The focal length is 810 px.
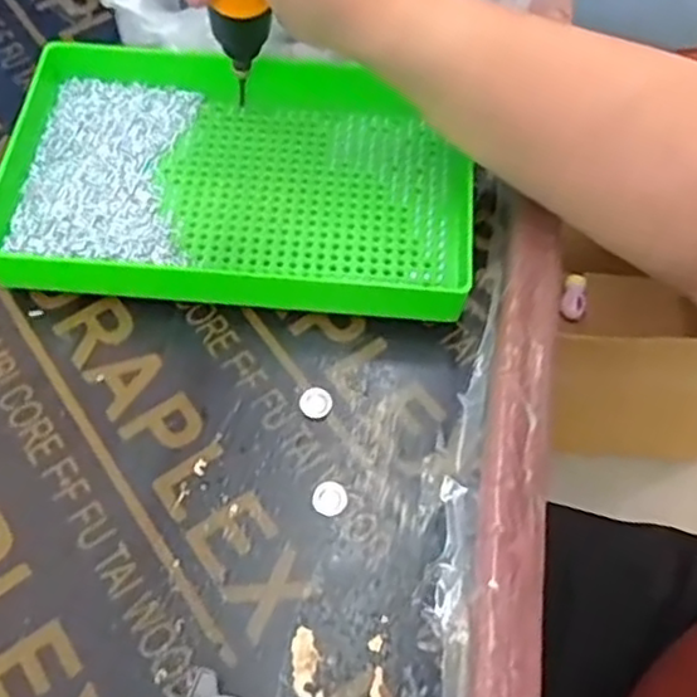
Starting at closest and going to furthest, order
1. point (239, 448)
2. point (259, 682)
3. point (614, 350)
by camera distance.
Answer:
point (259, 682) → point (239, 448) → point (614, 350)

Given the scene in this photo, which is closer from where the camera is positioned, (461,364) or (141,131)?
(461,364)

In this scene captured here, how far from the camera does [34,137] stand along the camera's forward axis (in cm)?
45.1

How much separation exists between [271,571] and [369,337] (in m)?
0.126

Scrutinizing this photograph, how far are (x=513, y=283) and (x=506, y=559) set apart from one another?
0.146 meters

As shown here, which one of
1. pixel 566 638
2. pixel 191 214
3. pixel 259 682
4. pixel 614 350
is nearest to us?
pixel 259 682

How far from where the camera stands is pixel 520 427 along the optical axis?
0.389 metres

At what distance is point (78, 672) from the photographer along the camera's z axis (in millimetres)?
342

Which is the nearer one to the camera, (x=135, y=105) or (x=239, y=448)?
(x=239, y=448)

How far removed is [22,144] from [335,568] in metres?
0.284

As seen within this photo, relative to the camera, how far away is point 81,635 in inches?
13.73

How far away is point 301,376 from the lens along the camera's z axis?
407 mm

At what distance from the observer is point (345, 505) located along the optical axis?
0.372m

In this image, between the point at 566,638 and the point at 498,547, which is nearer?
the point at 498,547

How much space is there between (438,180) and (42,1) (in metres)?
0.297

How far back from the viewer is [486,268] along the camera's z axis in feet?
1.433

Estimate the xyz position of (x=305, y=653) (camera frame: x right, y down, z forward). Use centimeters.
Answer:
(-1.8, 12.9, 34.5)

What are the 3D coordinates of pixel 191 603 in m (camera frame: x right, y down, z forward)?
(-0.068, 0.111, 0.354)

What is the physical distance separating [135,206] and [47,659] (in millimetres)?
225

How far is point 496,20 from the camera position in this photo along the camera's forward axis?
1.200 feet

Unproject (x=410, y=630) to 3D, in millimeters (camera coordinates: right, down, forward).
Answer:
(27, 122, 350)

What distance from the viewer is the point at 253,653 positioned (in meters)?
0.344

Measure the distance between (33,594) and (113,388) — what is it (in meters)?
0.102
